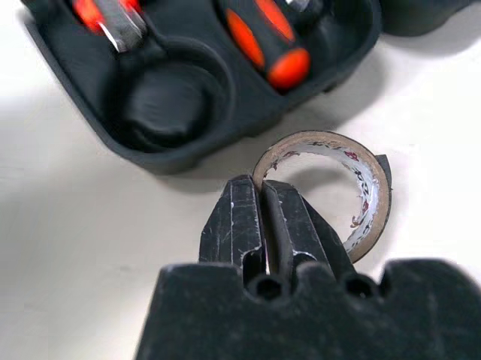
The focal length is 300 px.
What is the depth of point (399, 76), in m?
0.16
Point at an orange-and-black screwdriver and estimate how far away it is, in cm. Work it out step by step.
Pixel: (261, 30)
Edges: (244, 51), (289, 21)
Size in the image = sqrt((289 - 244)^2 + (51 - 21)^2) = 54 px
Physical size: about 2.4 cm
Distance = focal length * physical size / size in the image = 300 * 2.4 / 54 = 13.3 cm
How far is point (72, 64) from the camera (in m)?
0.13
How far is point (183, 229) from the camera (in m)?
0.13
